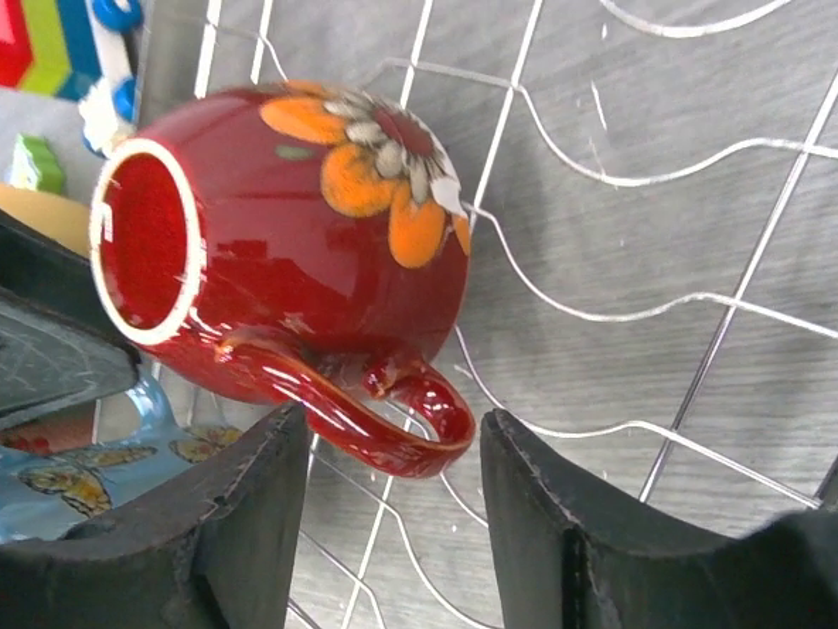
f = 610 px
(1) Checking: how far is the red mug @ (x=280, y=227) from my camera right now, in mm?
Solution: Around 153 mm.
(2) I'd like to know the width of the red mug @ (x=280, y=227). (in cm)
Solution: Maybe 10.8 cm.
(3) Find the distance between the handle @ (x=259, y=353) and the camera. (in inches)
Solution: Its depth is about 6.0 in.
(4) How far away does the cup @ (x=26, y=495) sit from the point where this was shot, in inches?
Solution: Looks like 7.8 in.
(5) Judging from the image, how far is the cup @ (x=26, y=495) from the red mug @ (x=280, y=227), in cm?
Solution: I'd say 13.0 cm.
